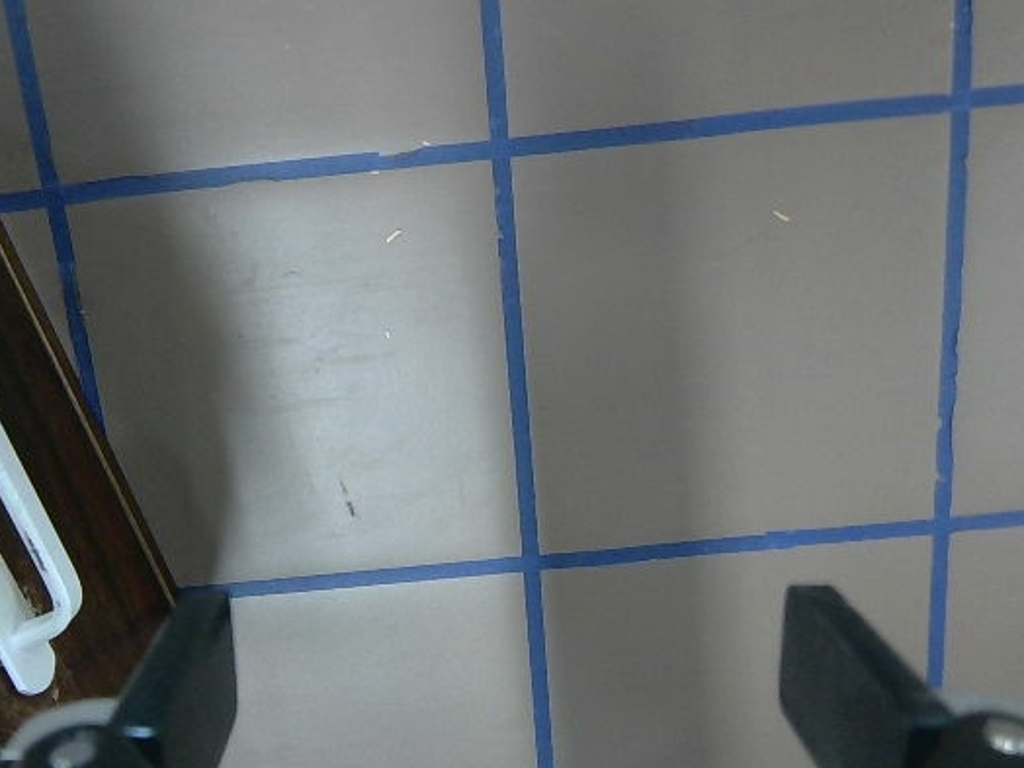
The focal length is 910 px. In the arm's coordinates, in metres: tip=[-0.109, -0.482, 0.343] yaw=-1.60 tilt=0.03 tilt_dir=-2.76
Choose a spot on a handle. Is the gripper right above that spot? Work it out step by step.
Handle: pixel (20, 638)
Where the gripper would land: (470, 308)
Error right in the picture ≈ -0.181 m
Error up in the picture ≈ -0.102 m
Picture right, in the arm's axes = (cos(yaw), sin(yaw)) = (cos(-1.60), sin(-1.60)) = (-0.029, -1.000)
Picture up, in the arm's axes = (-sin(yaw), cos(yaw)) = (1.000, -0.029)
Move = error right × picture right + error up × picture up = -0.181 × (-0.029, -1.000) + (-0.102) × (1.000, -0.029) = (-0.097, 0.184) m
Goal = tip + move = (-0.109, -0.482) + (-0.097, 0.184) = (-0.206, -0.298) m
Length of the move = √((-0.097)² + 0.184²) = 0.208 m
Lined up (within 0.02 m)? 0.208 ≥ 0.02, so no
